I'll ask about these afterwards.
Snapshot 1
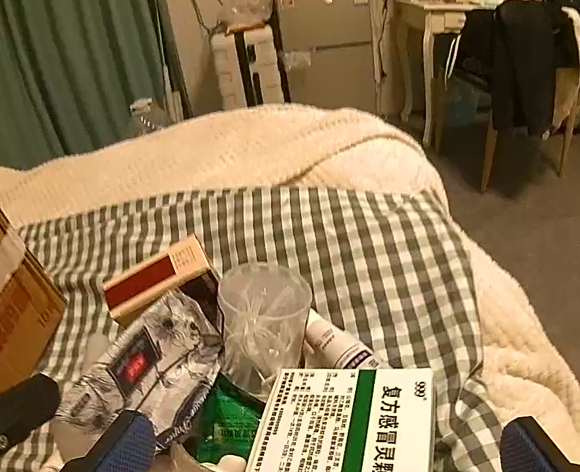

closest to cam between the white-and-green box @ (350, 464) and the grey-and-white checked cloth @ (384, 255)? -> The white-and-green box is closest.
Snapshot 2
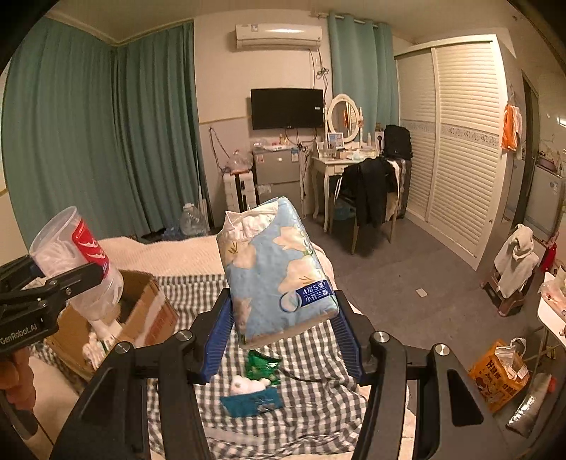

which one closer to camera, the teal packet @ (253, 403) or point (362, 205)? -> It looks like the teal packet @ (253, 403) is nearer.
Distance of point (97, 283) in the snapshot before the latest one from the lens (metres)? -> Roughly 0.40 m.
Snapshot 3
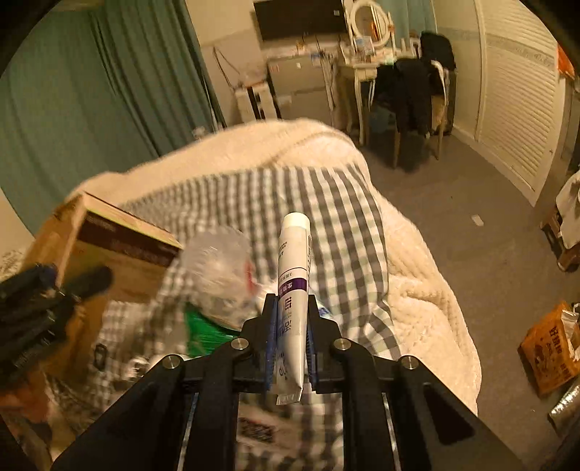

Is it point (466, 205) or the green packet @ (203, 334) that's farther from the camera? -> I think point (466, 205).
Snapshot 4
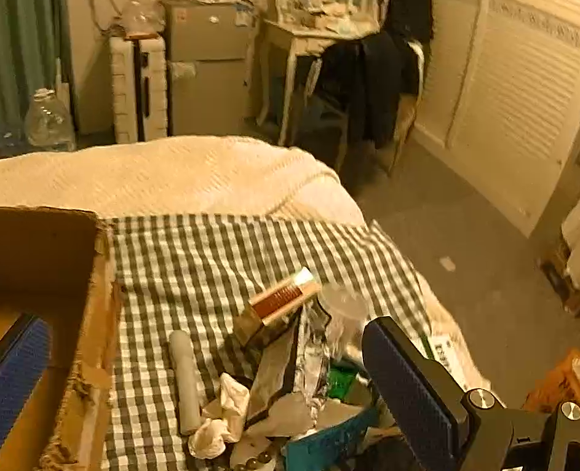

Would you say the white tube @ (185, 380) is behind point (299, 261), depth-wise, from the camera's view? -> no
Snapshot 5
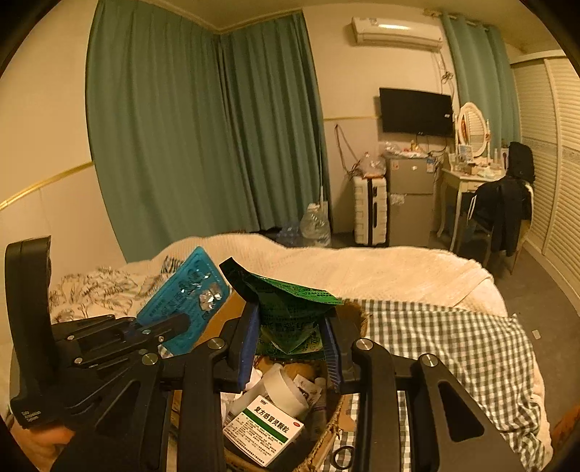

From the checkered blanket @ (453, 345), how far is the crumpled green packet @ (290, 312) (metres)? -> 0.41 m or so.
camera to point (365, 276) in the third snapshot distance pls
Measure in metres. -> I'd say 0.21 m.
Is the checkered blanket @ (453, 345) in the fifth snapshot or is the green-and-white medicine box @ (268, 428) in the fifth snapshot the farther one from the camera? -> The checkered blanket is further.
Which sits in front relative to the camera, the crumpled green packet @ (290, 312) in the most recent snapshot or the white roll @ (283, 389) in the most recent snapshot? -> The crumpled green packet is closer to the camera.
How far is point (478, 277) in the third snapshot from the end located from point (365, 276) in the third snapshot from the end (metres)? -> approx 0.99 m
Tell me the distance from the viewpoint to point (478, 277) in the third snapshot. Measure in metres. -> The depth is 0.76 m.
